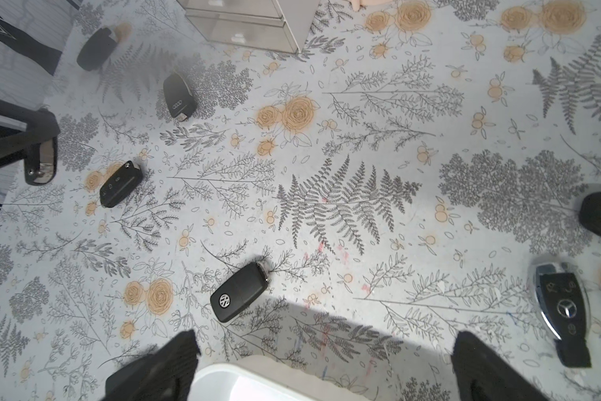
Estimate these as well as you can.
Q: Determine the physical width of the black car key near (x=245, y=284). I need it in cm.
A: Something like 3 cm.
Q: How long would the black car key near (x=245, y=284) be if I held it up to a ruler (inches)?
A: It's 3 in long.
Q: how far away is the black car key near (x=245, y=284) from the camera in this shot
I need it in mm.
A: Around 280 mm.
